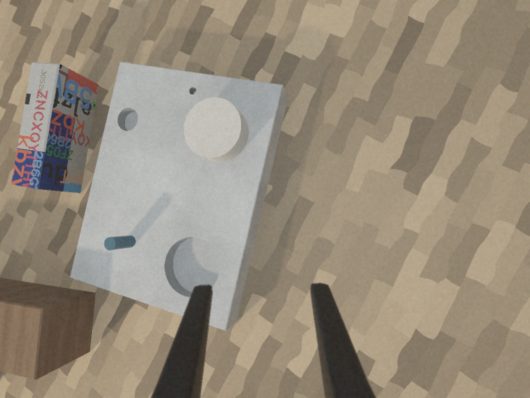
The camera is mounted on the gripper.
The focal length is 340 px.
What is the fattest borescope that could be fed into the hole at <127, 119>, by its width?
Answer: 0.015 m
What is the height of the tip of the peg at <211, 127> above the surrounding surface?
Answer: 0.014 m
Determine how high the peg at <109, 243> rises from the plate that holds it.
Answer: 0.018 m
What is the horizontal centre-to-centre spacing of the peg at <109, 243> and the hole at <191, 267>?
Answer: 0.043 m
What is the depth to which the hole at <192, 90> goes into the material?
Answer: 0.006 m
